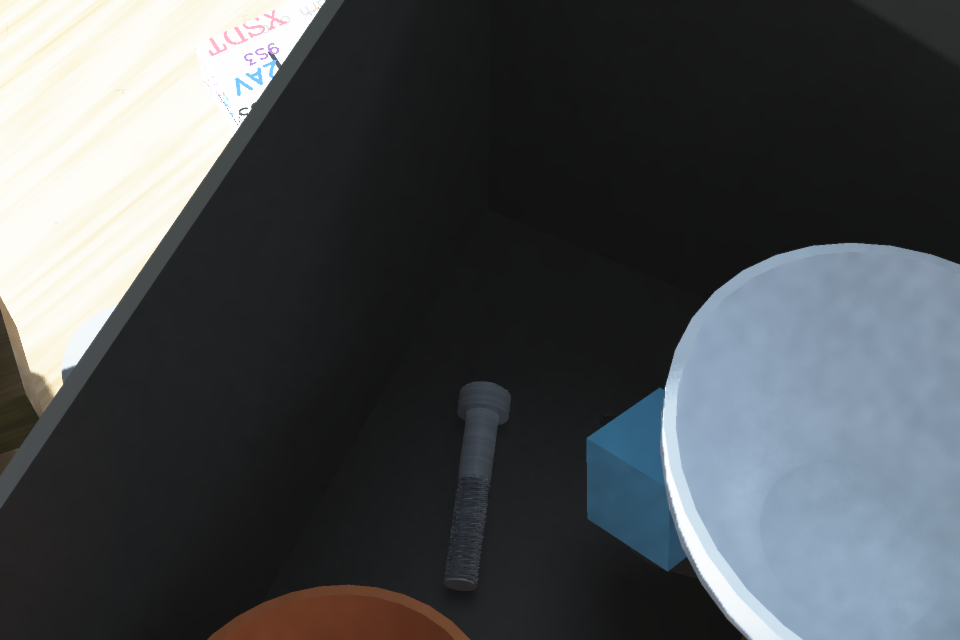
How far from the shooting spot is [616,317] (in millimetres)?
599

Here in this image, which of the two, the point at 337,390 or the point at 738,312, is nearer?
the point at 738,312

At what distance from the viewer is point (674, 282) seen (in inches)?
23.73

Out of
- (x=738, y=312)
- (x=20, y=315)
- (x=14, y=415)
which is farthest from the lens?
(x=20, y=315)

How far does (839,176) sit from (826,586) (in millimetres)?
150

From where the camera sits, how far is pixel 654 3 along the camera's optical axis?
477 mm

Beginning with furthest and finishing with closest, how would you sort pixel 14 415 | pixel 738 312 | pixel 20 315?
pixel 20 315
pixel 14 415
pixel 738 312

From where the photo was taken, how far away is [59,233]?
24.41 inches

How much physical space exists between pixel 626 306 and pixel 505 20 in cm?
13.4

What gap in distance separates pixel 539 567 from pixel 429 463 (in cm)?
5.5

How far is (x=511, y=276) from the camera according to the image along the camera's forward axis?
607mm

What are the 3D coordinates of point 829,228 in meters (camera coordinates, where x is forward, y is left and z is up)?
(0.530, -0.117, 0.031)

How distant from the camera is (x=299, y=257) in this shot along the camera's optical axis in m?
0.439

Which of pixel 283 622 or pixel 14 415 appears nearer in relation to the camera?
pixel 283 622

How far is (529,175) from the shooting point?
1.927ft

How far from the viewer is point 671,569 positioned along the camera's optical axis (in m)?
0.443

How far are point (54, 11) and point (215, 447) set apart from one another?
30.8cm

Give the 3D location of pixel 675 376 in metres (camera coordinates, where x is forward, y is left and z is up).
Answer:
(0.382, -0.047, -0.014)

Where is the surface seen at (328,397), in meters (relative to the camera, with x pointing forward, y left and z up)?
(0.520, 0.050, -0.025)

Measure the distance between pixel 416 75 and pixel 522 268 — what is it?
0.152m

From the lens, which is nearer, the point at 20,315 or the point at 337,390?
the point at 337,390

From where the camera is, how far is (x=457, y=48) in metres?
0.498

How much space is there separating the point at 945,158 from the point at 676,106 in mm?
88
